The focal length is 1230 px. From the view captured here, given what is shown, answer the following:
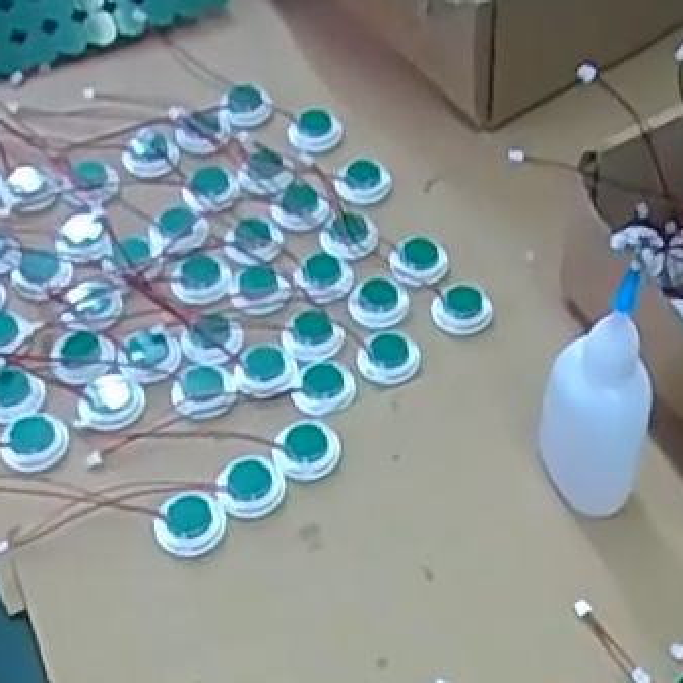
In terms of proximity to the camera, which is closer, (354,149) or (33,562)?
(33,562)

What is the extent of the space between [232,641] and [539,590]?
3.96 inches

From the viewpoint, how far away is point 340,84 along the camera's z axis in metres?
0.543

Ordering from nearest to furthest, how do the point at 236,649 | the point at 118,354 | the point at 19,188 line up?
the point at 236,649 < the point at 118,354 < the point at 19,188

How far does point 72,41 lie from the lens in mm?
574

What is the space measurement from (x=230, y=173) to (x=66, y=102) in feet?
0.281

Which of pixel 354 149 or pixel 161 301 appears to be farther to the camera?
pixel 354 149

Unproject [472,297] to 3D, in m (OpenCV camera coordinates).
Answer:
(0.051, -0.017, 0.474)

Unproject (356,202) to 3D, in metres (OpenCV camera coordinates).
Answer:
(0.006, -0.057, 0.506)

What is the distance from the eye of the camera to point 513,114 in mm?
535

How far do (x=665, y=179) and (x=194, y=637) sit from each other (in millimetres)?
232

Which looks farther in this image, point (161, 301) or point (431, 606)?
point (161, 301)

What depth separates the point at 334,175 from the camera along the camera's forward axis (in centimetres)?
51.1

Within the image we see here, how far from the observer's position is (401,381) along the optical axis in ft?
1.488

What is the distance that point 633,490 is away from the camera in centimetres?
41.2

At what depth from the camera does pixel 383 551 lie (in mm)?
412

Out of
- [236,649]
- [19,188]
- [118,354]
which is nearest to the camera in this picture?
[236,649]

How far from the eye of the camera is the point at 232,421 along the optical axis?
442mm

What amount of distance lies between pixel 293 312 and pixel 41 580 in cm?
13.4

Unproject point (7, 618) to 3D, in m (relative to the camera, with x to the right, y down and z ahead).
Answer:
(-0.107, 0.089, 0.407)

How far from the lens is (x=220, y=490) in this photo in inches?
16.54

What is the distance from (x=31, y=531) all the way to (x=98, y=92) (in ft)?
0.711

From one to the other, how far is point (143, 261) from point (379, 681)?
192 millimetres
